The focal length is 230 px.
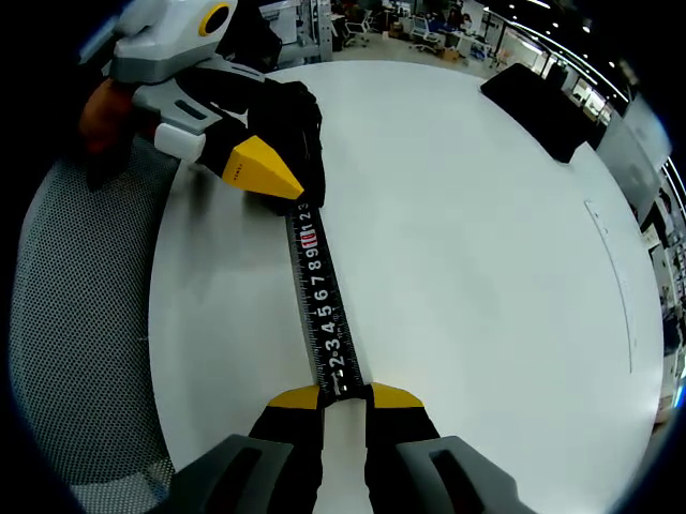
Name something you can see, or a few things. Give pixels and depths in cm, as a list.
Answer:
- blade [323, 311]: 12.6 cm

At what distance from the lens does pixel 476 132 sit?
0.702 feet

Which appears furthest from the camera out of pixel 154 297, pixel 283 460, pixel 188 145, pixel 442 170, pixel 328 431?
pixel 442 170

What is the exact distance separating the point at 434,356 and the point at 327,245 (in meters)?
0.099

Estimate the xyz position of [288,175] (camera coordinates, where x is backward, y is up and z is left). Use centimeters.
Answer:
(-12.5, 5.8, 3.4)

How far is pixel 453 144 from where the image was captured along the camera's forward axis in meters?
0.200

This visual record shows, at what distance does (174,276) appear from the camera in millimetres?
148

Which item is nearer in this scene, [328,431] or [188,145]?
[188,145]

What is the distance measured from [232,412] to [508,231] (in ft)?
0.859

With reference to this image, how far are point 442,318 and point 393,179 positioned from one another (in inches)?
4.65

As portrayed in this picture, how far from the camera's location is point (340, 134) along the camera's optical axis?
19.8 centimetres

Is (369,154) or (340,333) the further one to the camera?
(369,154)

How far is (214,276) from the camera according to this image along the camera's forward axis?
0.148m

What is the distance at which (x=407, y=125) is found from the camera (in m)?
0.207

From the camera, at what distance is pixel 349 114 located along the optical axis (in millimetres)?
212

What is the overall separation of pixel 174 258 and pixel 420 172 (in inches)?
8.97

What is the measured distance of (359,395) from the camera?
10.7 centimetres

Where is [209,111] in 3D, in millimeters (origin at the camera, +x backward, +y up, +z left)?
(-95, 98, 83)
